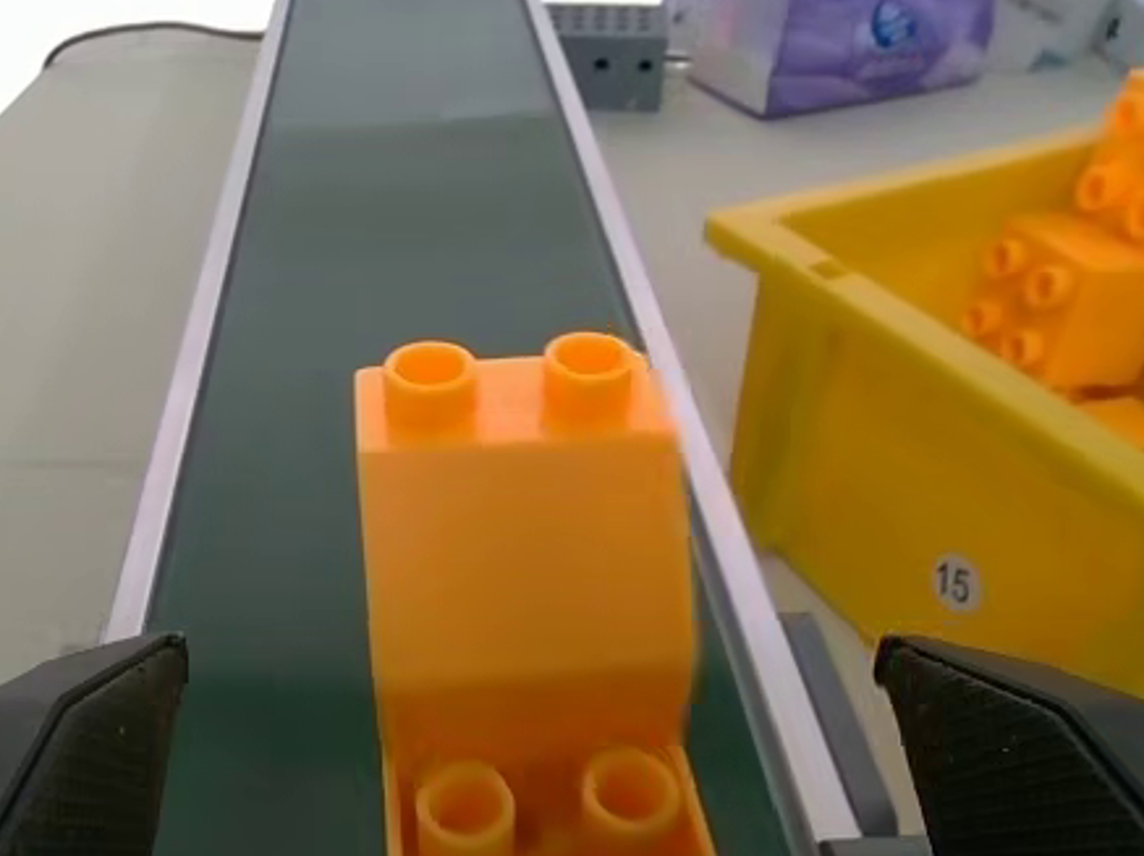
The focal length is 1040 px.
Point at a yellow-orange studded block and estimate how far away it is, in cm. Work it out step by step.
Location: (524, 514)
Edge pixels: (370, 641), (691, 612)
Apparent size = √((691 − 370)² + (641 − 612)²) = 322 px
Real size ≈ 3.0 cm
Depth = focal length × real size ÷ apparent size = 1040 × 3.0 ÷ 322 = 9.7 cm
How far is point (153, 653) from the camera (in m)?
0.101
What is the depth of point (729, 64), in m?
0.474
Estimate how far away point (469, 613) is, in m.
0.097
